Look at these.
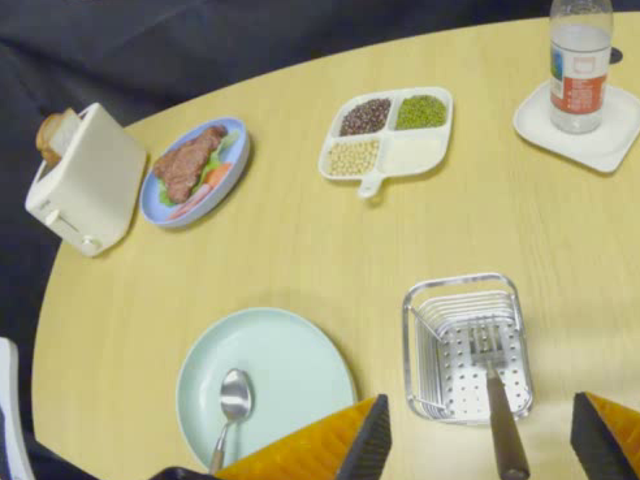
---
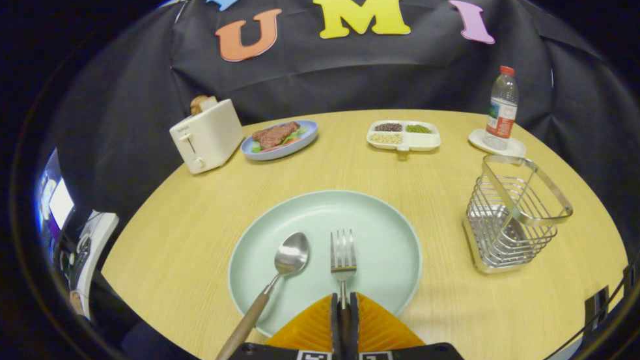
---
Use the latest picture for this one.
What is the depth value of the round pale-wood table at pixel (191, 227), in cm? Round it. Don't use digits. Thirty-two centimetres.
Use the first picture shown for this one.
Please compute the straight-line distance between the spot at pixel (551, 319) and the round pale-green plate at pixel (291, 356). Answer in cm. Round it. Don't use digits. Twenty-three centimetres.
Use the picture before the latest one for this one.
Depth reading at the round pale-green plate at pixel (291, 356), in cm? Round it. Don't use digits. Thirty-eight centimetres.
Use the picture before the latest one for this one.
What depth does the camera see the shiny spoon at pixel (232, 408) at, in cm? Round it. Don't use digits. Thirty-seven centimetres.
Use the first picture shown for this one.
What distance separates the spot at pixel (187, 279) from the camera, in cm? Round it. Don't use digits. Fifty-one centimetres.
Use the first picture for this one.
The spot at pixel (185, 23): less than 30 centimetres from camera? No.
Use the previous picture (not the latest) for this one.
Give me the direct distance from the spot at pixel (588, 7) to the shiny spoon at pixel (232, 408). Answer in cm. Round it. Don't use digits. Fifty-two centimetres.
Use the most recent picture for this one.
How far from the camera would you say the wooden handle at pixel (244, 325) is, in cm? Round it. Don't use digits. Twelve centimetres.
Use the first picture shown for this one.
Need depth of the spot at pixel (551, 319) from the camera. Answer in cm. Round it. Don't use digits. Twenty-nine centimetres.
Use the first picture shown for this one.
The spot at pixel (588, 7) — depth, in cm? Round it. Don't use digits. Twenty-four centimetres.
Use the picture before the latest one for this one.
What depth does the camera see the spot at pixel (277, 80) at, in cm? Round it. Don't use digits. Sixty-nine centimetres.
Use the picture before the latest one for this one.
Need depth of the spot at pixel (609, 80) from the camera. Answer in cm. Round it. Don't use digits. Thirty-nine centimetres.
